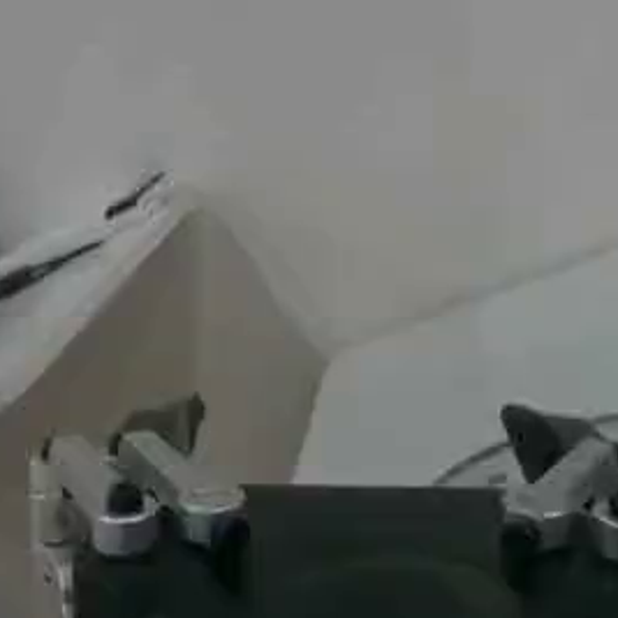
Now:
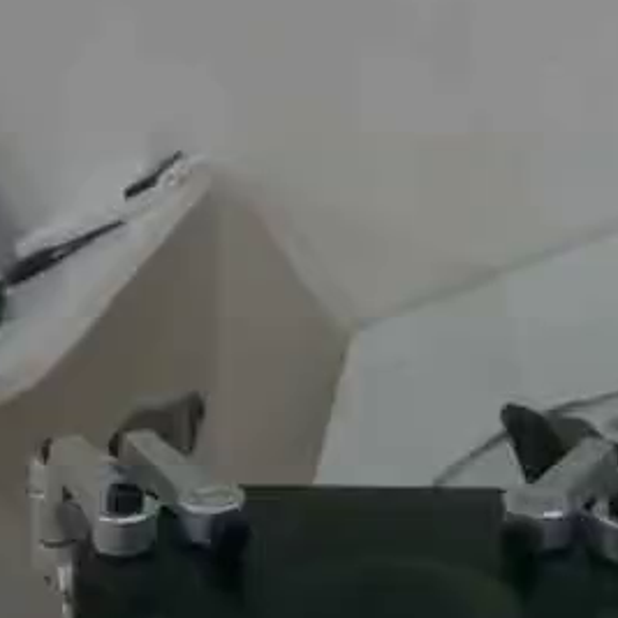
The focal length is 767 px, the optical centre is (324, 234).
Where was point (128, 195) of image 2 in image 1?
[109, 215]
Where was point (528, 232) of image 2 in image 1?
[504, 258]
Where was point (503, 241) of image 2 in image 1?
[479, 267]
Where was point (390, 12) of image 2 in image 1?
[370, 41]
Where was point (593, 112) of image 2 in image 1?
[567, 142]
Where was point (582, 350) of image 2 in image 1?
[551, 377]
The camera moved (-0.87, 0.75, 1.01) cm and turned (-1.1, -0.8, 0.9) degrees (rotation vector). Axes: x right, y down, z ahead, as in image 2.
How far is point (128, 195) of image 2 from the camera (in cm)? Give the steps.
Match in image 1: (109, 215)
Lens distortion: small
Corrected for the turn = (109, 215) rotated by (1.1, 0.8, -0.9) degrees = (120, 204)
Shift in y = 204 − 195 = 9 px, too small to triangulate
Estimated depth ≈ 65.6 cm
